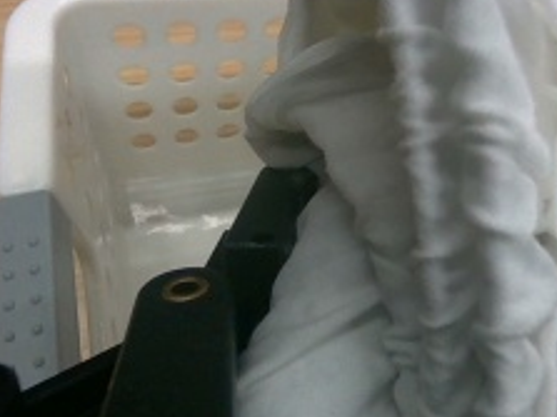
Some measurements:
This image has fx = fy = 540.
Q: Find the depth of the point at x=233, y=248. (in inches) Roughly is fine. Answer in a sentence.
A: The range from the camera to the point at x=233, y=248 is 3 inches.
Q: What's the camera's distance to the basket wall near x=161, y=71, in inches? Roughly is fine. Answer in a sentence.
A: The camera is separated from the basket wall near x=161, y=71 by 7 inches.
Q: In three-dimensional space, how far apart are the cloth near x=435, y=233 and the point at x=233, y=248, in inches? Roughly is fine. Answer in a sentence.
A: The cloth near x=435, y=233 and the point at x=233, y=248 sit about 1 inch from each other.
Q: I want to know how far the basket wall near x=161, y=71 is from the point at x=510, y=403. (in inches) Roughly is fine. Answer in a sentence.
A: The basket wall near x=161, y=71 and the point at x=510, y=403 are 6 inches apart.
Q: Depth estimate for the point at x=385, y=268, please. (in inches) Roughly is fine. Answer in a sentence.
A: The point at x=385, y=268 sits 3 inches from the camera.
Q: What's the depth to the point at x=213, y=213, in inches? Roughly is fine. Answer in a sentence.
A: From the lens, the point at x=213, y=213 is about 8 inches away.
